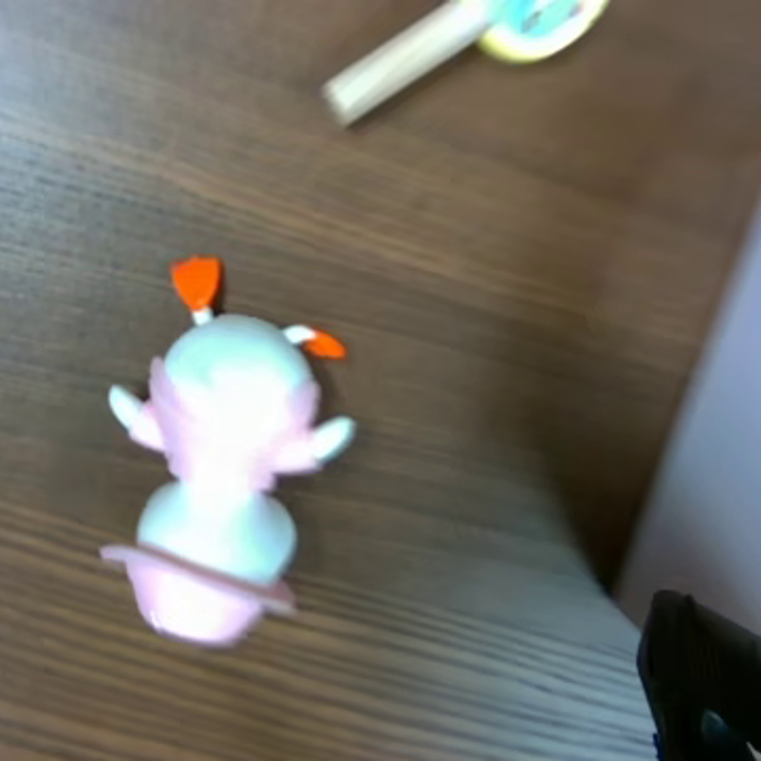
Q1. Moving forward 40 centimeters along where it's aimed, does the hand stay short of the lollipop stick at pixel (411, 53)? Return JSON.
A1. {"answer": false}

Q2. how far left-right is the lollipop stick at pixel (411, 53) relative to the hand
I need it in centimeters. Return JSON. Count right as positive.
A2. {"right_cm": 3.0}

